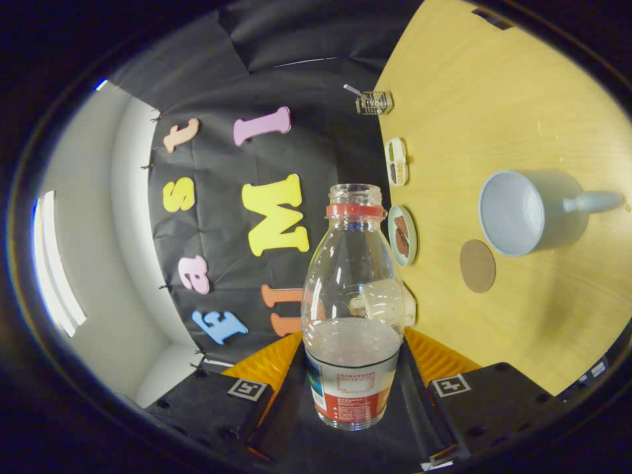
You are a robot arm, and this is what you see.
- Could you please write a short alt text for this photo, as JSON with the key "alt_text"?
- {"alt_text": "Fisheye view of a gripper holding an open bottle, with a light blue mug on a table and colourful letters on a black backdrop"}
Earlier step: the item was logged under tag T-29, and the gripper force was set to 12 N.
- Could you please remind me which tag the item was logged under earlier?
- Tag T-29
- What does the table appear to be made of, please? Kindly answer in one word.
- Wood
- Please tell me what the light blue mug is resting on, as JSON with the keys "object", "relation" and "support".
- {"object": "light blue mug", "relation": "on", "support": "table"}
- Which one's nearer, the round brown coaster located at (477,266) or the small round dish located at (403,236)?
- The round brown coaster
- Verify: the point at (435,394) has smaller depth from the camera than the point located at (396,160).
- Yes
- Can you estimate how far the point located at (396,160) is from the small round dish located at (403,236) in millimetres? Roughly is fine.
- 247 mm
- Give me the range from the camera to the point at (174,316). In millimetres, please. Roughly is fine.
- 1193 mm
